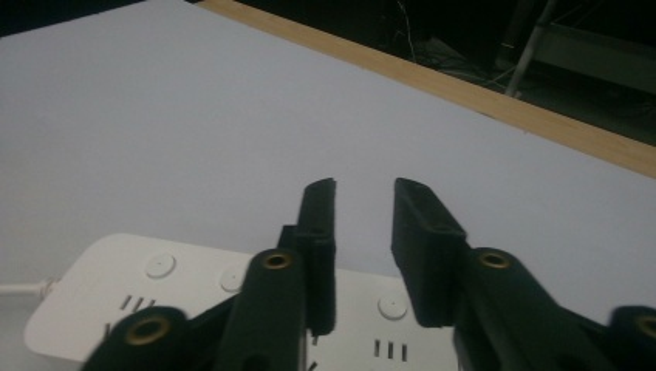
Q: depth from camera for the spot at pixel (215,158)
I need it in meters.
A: It's 0.290 meters away.
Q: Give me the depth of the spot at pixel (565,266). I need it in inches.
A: Depth: 9.0 inches.
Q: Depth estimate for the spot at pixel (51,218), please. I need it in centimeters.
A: Maybe 23.8 centimeters.
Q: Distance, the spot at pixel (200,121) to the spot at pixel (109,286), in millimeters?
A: Estimated: 195 millimeters.
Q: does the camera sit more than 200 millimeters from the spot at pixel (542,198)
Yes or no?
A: Yes
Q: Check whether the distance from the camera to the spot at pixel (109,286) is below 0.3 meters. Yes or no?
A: Yes
